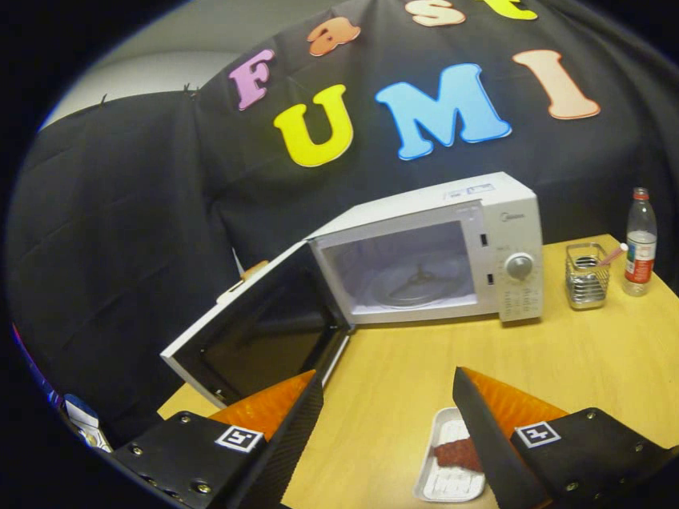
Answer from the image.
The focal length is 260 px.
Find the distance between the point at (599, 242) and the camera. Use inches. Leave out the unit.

17

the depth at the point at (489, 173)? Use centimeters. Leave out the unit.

62

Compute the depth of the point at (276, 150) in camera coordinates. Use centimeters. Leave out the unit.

94

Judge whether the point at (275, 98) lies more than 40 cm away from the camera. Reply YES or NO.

YES

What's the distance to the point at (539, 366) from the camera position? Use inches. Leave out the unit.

10

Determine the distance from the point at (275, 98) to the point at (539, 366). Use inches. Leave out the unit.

49

